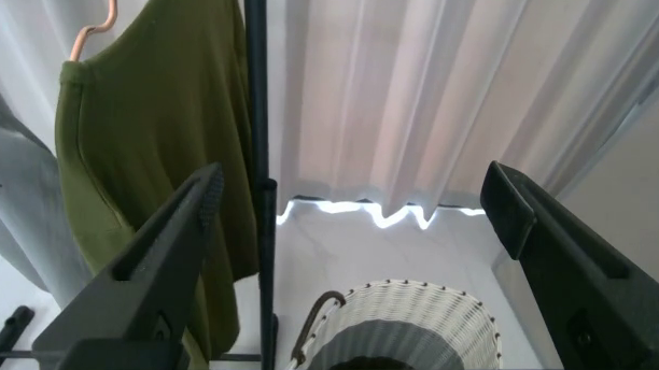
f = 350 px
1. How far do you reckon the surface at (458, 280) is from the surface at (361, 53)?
2.9 feet
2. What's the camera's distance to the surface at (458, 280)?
4.2 feet
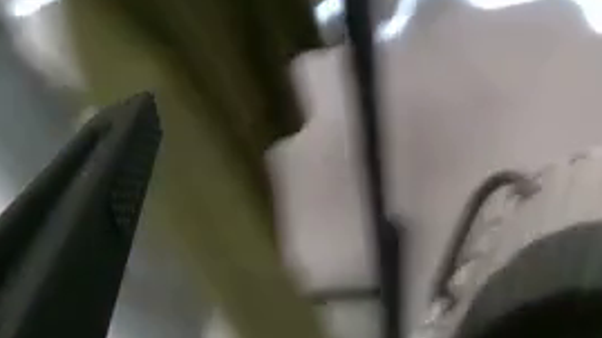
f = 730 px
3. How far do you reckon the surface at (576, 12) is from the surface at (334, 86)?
1.6 feet
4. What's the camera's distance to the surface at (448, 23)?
4.5 feet
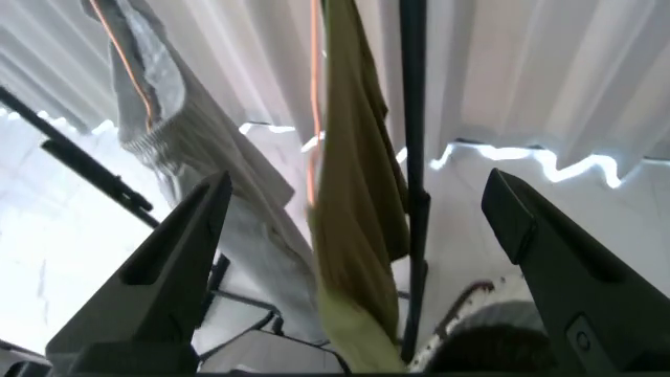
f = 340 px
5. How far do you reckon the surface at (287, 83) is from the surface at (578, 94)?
3.1 feet
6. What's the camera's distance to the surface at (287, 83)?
4.2 feet
